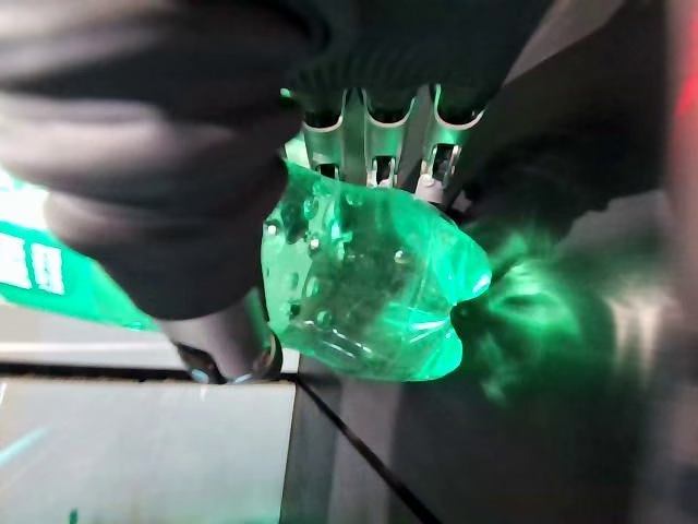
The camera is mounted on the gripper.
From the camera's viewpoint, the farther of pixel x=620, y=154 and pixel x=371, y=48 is pixel x=620, y=154.
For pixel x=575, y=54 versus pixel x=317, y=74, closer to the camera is pixel x=317, y=74.
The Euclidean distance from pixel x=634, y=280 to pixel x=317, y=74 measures 3 inches.
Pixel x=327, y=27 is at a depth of 2 inches.
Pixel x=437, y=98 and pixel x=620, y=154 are 2 inches apart.
